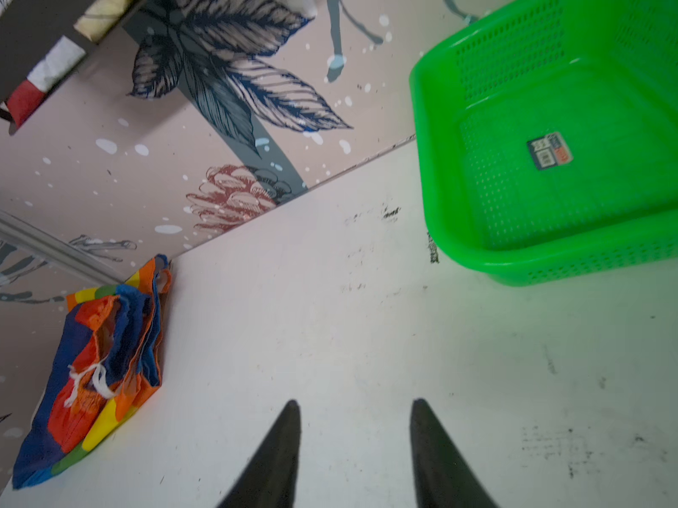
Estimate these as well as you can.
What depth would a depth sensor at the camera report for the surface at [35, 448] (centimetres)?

49.0

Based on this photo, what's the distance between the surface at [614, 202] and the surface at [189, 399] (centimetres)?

55.8

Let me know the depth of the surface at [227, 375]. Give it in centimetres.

40.8

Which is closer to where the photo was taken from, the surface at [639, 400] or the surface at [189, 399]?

surface at [639, 400]

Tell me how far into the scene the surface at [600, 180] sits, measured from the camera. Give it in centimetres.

27.1

